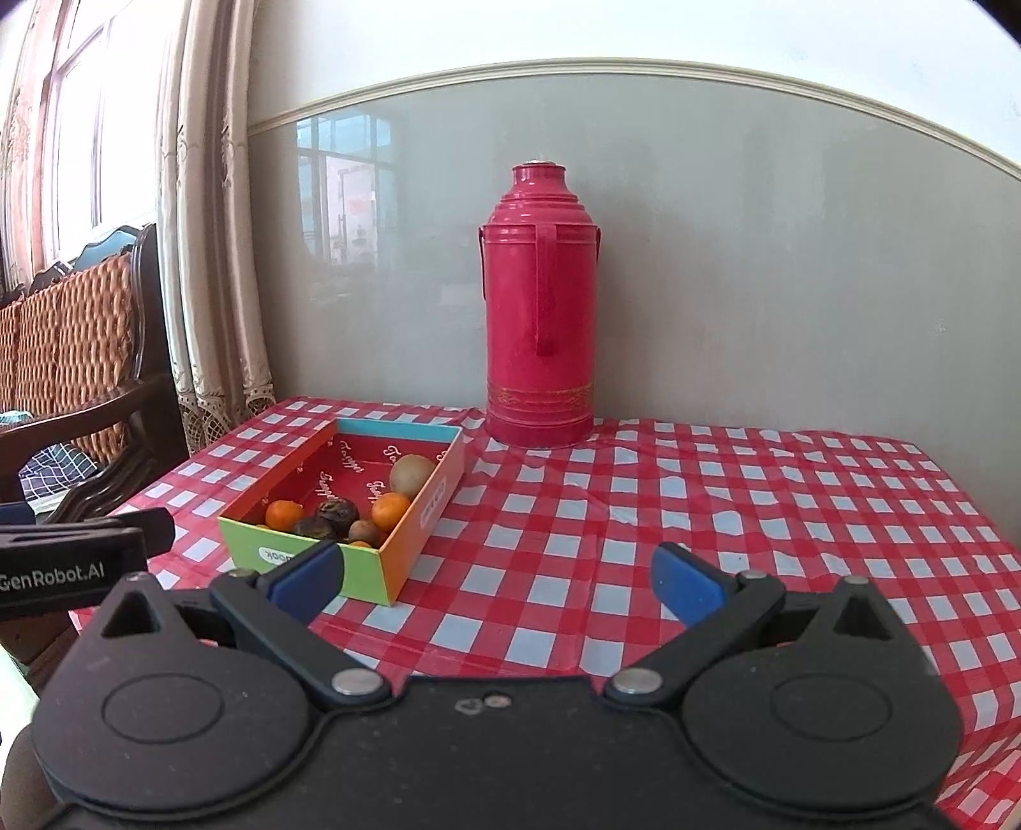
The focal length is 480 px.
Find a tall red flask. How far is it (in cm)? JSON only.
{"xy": [540, 240], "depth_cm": 47.8}
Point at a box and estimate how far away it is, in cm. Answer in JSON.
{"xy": [349, 459], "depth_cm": 57.3}
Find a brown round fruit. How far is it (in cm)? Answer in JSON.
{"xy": [413, 471], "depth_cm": 46.8}
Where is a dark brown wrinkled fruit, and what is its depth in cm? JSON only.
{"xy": [313, 525], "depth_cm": 40.5}
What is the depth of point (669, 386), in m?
0.684
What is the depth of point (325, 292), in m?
0.778
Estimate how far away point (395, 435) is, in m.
0.559
